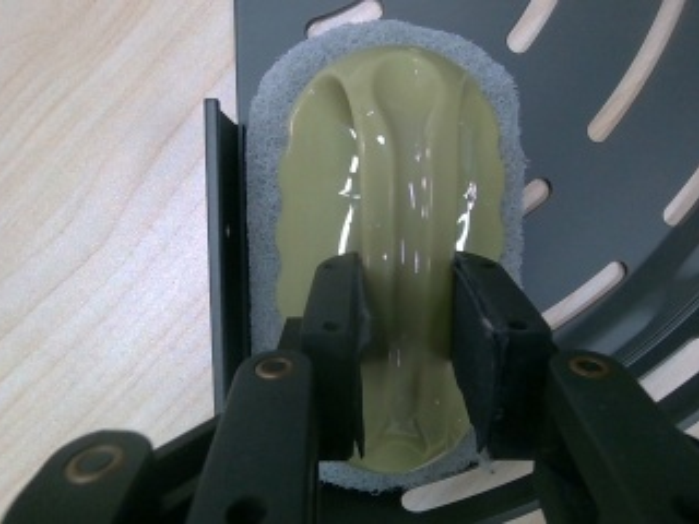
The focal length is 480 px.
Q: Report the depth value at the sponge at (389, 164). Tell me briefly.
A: 10.0 cm from the camera.
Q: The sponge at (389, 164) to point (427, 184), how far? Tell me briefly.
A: Roughly 0.9 cm.
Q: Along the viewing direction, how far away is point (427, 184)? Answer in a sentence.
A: Its depth is about 10.1 cm.
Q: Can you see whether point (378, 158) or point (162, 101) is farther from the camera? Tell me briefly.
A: Farther: point (162, 101)
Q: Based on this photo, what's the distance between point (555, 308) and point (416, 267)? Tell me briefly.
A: Around 8.8 cm.
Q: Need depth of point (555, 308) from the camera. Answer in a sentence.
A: I'd estimate 16.4 cm.
